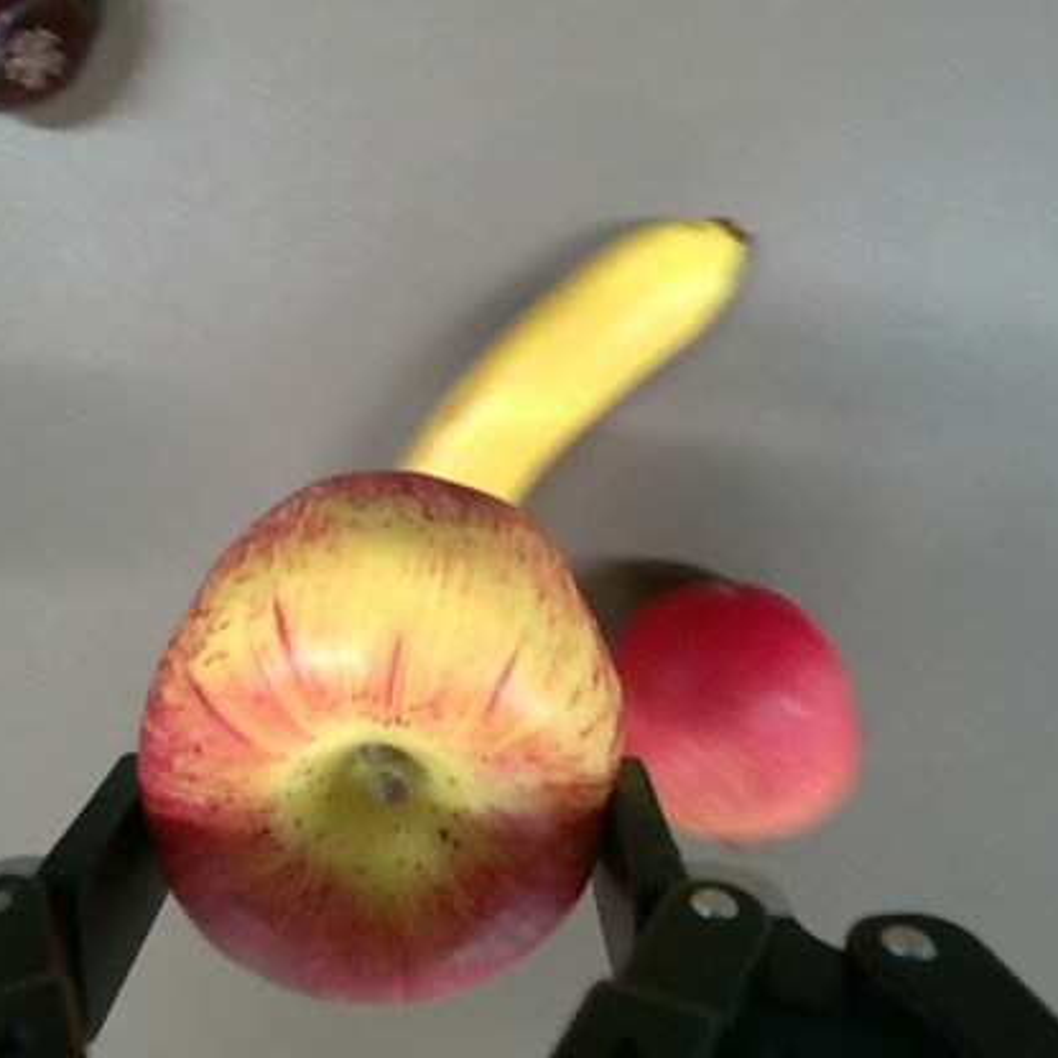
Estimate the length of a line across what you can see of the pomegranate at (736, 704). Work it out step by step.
Actual size ≈ 7.6 cm
Edge pixels: (723, 585), (753, 841)
Apparent size = √((753 - 723)² + (841 - 585)²) = 258 px
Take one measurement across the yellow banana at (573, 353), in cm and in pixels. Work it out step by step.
Actual size ≈ 3.9 cm
Edge pixels: (530, 306), (618, 402)
Apparent size = √((618 - 530)² + (402 - 306)²) = 130 px
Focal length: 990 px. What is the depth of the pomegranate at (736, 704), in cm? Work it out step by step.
Depth = focal length · actual size / apparent size = 990 · 7.6 / 258 = 29.2 cm
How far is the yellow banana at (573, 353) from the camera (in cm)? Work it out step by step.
Depth = focal length · actual size / apparent size = 990 · 3.9 / 130 = 29.7 cm
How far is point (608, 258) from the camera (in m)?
0.298
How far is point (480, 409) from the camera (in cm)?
29.4
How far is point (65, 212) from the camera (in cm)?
31.8
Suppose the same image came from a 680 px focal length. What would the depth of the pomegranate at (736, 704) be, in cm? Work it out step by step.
Depth = focal length · actual size / apparent size = 680 · 7.6 / 258 = 20.0 cm
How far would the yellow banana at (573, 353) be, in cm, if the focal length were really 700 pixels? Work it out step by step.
Depth = focal length · actual size / apparent size = 700 · 3.9 / 130 = 21.0 cm
